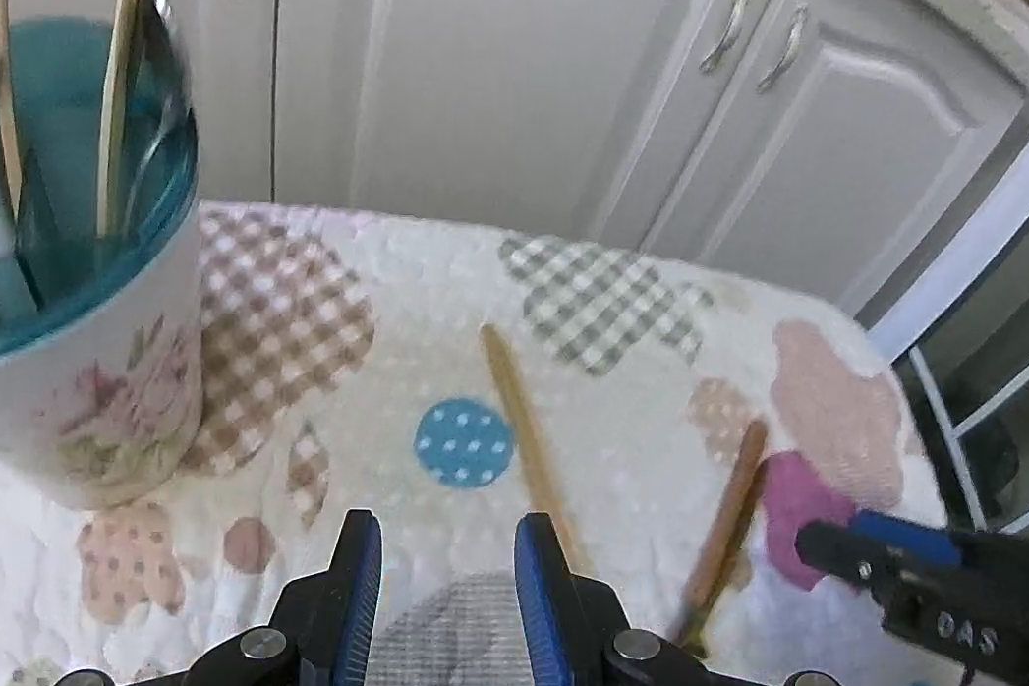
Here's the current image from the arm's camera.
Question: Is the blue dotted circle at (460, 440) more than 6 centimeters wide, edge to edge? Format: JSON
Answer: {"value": false}

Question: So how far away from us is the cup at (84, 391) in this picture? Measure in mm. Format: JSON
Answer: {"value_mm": 139}

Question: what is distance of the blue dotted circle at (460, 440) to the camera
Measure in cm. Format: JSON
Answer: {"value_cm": 25.1}

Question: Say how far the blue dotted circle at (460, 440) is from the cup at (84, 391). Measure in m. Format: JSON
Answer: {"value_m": 0.152}

